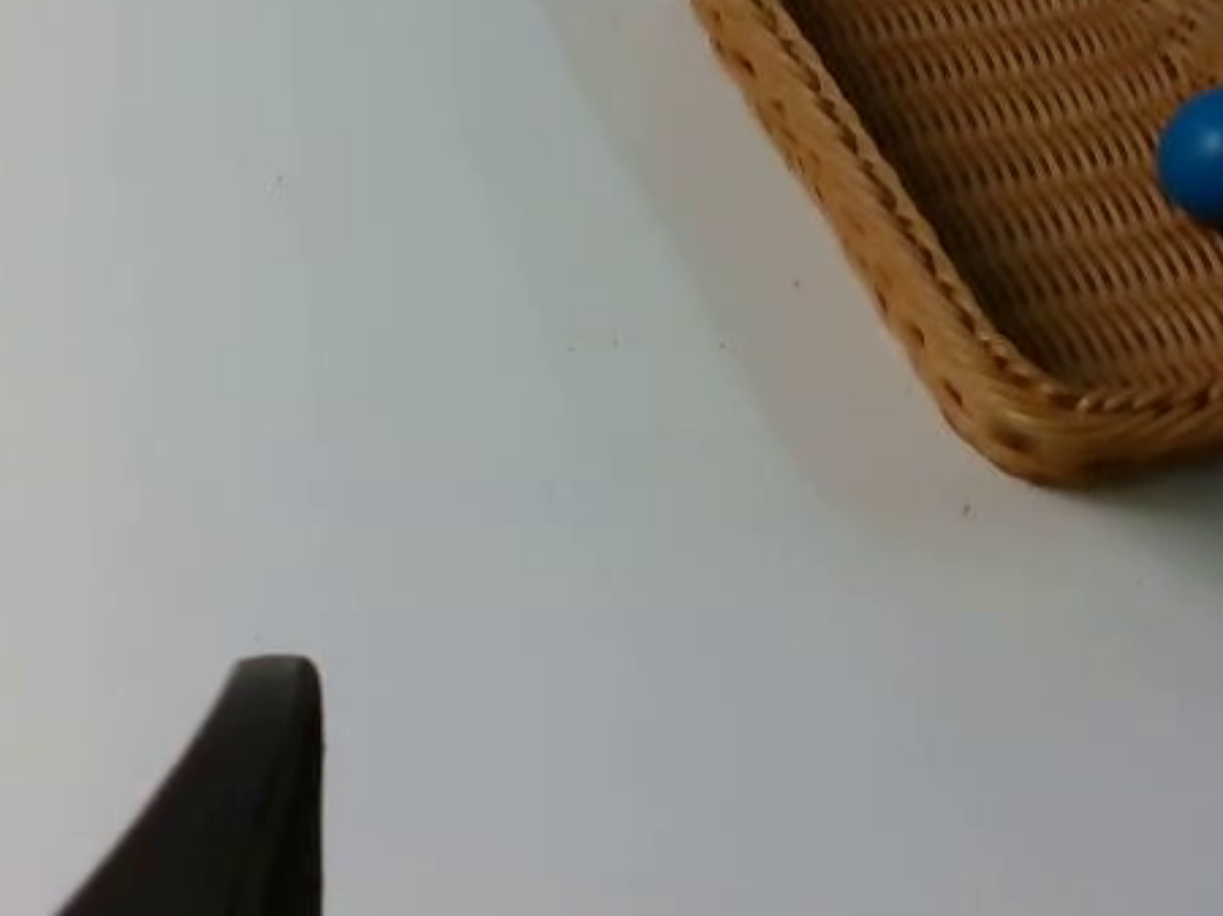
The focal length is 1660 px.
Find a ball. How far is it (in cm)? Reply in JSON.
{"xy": [1216, 156], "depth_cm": 51.6}
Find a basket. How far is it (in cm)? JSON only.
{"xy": [803, 101], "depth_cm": 49.4}
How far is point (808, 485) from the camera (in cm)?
46.7
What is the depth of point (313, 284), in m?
0.515
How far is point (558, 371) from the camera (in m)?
0.493
